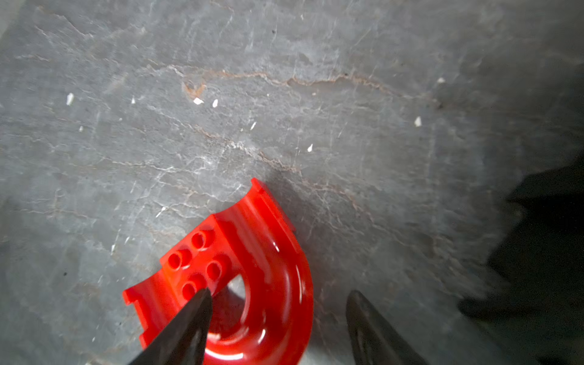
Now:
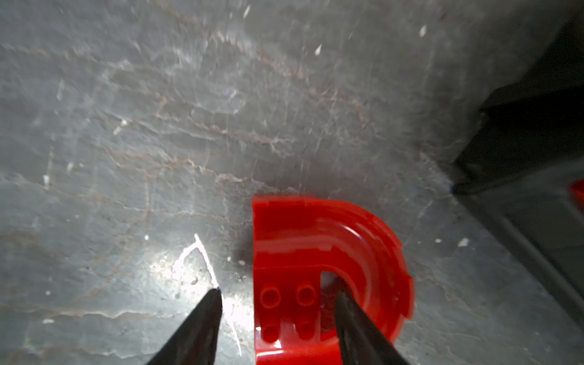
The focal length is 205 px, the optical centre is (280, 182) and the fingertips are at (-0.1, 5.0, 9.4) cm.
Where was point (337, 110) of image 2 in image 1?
[329, 200]
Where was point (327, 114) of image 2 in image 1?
[319, 203]
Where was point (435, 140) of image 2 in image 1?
[453, 233]
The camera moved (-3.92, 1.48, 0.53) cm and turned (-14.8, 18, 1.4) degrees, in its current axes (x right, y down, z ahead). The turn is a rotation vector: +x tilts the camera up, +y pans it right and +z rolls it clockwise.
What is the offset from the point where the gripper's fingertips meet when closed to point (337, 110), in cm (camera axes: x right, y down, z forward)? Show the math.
In image 1: (329, 200)
Lens distortion: small
With the camera's turn undone = (329, 200) rotated by (14.8, -18, -1.4) degrees = (263, 146)
Parallax in x = 263 - 337 = -74 px
Pixels from centre = 263 - 280 = -17 px
Depth = (focal length · move right - pixels from centre · move ahead) / parallax = (205 · (-3.92) - (-17) · 0.53) / (-74) = (-803.6 - (-9.01)) / (-74) = -794.59 / (-74) = 10.7 cm
Right of the camera ≈ 3.0 cm
Down from the camera ≈ -3.5 cm
Offset = (right, down, depth) - fingertips = (3.0, -3.5, 10.7) - (-0.1, 5.0, 9.4) = (3.1, -8.5, 1.3) cm
Between the fingers? no
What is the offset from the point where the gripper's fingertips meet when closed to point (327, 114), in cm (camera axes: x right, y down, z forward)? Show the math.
In image 1: (319, 203)
Lens distortion: small
With the camera's turn undone = (319, 203) rotated by (14.8, -18, -1.4) degrees = (254, 149)
Parallax in x = 254 - 327 = -73 px
Pixels from centre = 254 - 280 = -26 px
Depth = (focal length · move right - pixels from centre · move ahead) / parallax = (205 · (-3.92) - (-26) · 0.53) / (-73) = (-803.6 - (-13.78)) / (-73) = -789.82 / (-73) = 10.8 cm
Right of the camera ≈ 2.5 cm
Down from the camera ≈ -3.4 cm
Offset = (right, down, depth) - fingertips = (2.5, -3.4, 10.8) - (-0.1, 5.0, 9.4) = (2.6, -8.4, 1.4) cm
Between the fingers? no
